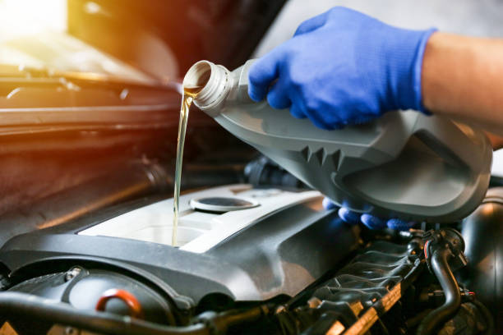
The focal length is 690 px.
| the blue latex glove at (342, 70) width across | 11 cm |
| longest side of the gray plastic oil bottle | 32 cm |
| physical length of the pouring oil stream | 17 cm |
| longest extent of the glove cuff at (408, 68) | 7 cm |
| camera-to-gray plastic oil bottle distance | 66 cm |
